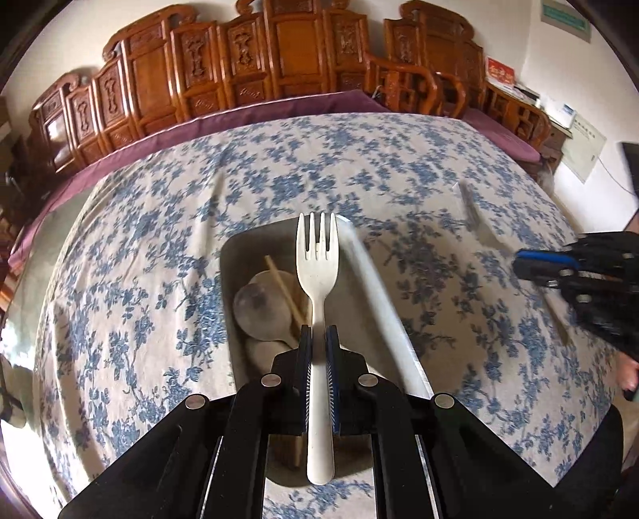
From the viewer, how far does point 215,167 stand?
373mm

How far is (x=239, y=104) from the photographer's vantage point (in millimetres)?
903

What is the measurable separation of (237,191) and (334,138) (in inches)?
8.81

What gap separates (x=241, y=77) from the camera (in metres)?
0.805

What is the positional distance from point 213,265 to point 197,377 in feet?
0.413

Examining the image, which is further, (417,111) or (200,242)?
(417,111)

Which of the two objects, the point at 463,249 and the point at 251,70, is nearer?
the point at 463,249

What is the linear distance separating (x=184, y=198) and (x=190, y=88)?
3.016 feet

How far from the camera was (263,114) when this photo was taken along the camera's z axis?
791mm

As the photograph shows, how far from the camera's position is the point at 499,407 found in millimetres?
163

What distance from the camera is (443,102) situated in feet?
2.204

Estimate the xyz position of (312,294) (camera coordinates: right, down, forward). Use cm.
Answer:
(-0.4, 1.3, 13.9)

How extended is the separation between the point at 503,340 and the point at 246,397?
0.261 metres

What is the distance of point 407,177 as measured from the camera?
351 millimetres

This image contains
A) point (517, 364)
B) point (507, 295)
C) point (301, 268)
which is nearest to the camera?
point (301, 268)

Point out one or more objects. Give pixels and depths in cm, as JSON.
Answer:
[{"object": "white plastic fork", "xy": [318, 256], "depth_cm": 15.1}, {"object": "blue-flowered cloth", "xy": [280, 168], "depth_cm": 36.4}, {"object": "grey utensil bin", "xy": [380, 304], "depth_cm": 19.0}, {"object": "blurred metal fork", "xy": [473, 216], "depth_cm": 30.6}]

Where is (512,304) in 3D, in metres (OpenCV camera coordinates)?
(0.231, 0.039, 0.224)

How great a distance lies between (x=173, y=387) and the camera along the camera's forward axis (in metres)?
0.183
